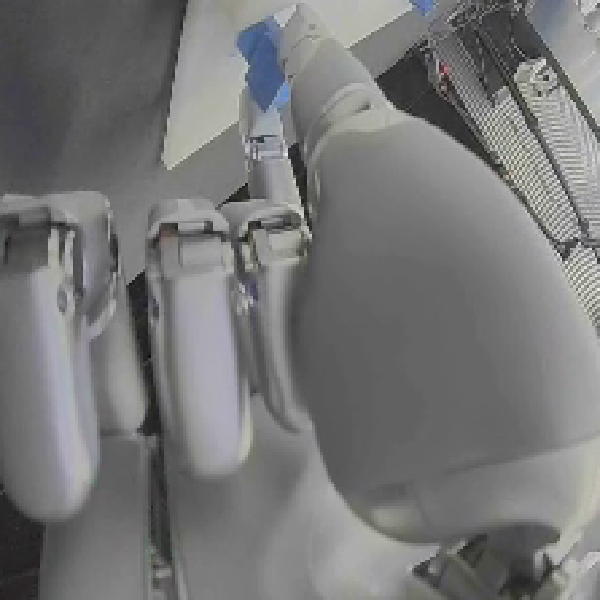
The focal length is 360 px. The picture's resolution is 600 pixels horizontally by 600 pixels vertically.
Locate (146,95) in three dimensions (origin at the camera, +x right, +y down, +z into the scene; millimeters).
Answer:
(-62, -59, 124)

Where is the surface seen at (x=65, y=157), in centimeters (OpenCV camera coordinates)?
(-8.9, -3.6, 11.7)

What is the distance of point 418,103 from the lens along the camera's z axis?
0.906m

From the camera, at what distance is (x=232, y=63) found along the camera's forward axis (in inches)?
5.56

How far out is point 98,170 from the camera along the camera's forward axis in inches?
5.68

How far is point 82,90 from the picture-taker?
94 millimetres

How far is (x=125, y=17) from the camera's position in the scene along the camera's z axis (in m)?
0.081

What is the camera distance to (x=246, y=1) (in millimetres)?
79

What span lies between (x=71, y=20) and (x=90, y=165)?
0.074 metres

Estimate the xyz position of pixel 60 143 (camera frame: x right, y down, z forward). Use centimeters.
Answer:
(-8.5, -3.7, 10.7)

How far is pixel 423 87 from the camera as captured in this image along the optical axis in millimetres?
899

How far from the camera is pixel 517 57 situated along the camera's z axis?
45.40 inches

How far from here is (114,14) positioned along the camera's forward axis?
0.254 ft
